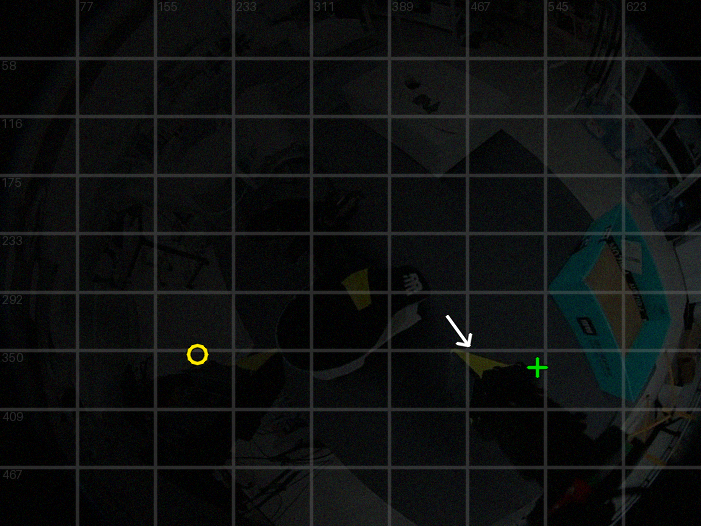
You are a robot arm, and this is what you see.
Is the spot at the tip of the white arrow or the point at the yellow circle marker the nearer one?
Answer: the spot at the tip of the white arrow
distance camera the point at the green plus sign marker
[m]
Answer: 0.401 m
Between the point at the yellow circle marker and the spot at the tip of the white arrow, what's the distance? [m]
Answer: 2.162 m
